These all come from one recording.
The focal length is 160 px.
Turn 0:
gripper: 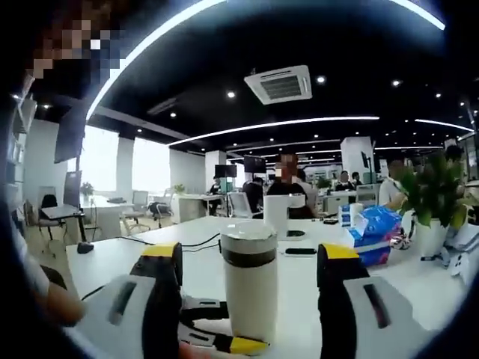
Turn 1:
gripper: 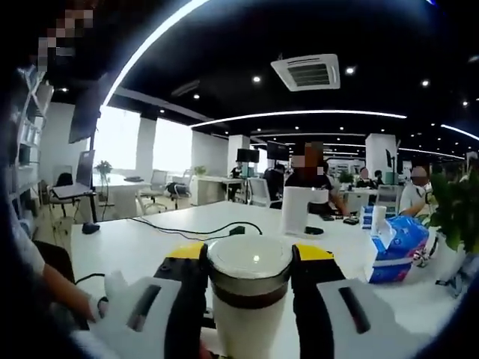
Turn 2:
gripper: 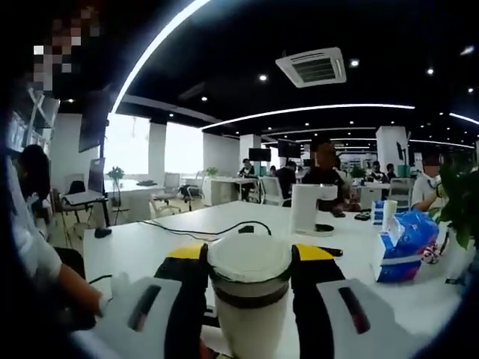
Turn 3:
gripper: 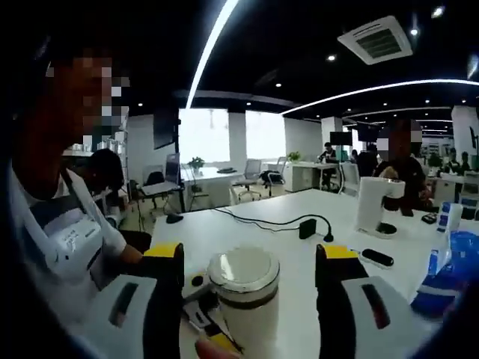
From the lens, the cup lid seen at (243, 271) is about 0.1 m away.
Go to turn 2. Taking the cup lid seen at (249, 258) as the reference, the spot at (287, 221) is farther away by 0.7 m.
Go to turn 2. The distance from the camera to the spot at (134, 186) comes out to 2.1 m.
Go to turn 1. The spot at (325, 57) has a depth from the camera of 1.6 m.
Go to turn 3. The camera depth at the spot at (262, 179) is 3.2 m.
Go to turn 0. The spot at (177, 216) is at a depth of 3.7 m.
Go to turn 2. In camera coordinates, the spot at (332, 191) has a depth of 0.6 m.
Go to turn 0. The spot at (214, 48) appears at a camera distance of 1.8 m.
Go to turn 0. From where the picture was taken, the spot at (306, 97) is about 2.7 m away.
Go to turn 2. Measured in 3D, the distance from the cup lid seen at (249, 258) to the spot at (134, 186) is 2.7 m.
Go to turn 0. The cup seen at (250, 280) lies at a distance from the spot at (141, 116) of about 4.8 m.
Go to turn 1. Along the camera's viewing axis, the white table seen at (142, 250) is 0.4 m out.
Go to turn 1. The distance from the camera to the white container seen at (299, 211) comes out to 0.6 m.
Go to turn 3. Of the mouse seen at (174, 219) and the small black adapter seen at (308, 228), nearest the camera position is the small black adapter.
